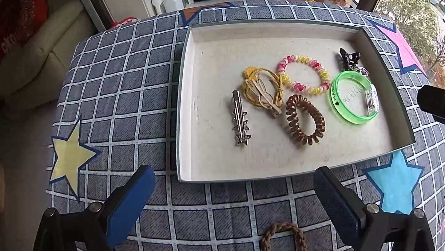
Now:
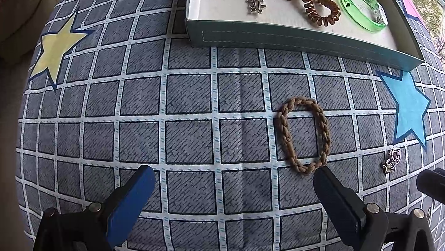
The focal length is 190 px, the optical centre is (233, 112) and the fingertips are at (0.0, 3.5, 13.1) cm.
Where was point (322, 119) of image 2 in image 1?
[300, 237]
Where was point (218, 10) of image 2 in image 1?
[208, 144]
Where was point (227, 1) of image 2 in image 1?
[215, 129]
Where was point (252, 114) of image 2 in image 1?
[242, 240]
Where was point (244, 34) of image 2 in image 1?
[230, 183]
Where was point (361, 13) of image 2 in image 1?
[351, 109]
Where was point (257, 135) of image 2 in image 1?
out of view
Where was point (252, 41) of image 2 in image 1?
[238, 182]
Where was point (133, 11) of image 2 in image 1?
[132, 138]
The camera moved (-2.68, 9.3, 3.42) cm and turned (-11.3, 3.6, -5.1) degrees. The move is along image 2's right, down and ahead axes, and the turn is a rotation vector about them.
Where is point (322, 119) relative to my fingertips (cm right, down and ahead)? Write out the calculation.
Match in image 1: (300, 237)
Lens distortion: too large to triangulate
Depth ≈ 14.7 cm
Right of the camera ≈ 7.5 cm
Down from the camera ≈ 0.6 cm
From the fingertips = (right, down, depth) - fingertips = (7.5, 0.6, 14.7) - (0.0, 3.5, 13.1) = (7.5, -2.9, 1.6) cm
Between the fingers? no
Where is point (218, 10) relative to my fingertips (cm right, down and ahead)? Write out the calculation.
Match in image 1: (208, 144)
Lens distortion: too large to triangulate
Depth ≈ 17.4 cm
Right of the camera ≈ -1.5 cm
Down from the camera ≈ -10.4 cm
From the fingertips = (right, down, depth) - fingertips = (-1.5, -10.4, 17.4) - (0.0, 3.5, 13.1) = (-1.5, -13.9, 4.3) cm
Between the fingers? no
